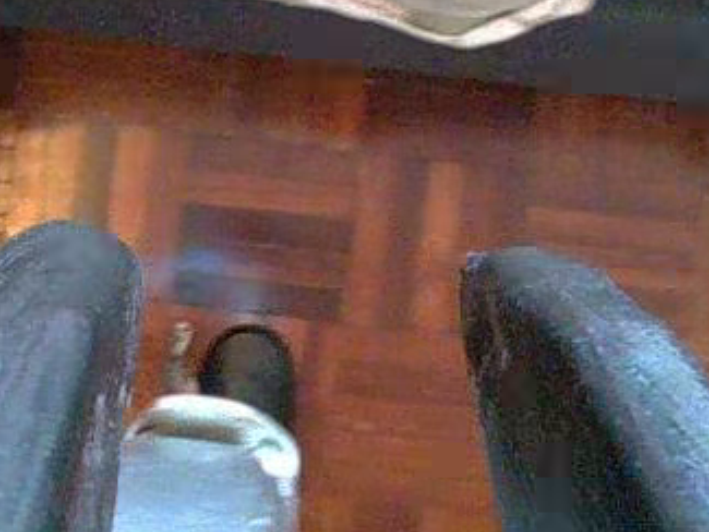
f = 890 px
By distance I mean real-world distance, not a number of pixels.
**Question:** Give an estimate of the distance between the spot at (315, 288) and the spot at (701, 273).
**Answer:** Approximately 30.5 cm.

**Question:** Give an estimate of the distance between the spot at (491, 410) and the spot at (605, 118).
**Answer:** Approximately 63.4 cm.

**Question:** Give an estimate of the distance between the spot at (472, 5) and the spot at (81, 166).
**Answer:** Approximately 34.8 cm.

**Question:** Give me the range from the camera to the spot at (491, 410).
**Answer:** Approximately 9.8 cm.

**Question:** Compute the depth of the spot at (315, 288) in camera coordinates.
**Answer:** Approximately 66.9 cm.

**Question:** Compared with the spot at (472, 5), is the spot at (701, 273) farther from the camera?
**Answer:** Yes.

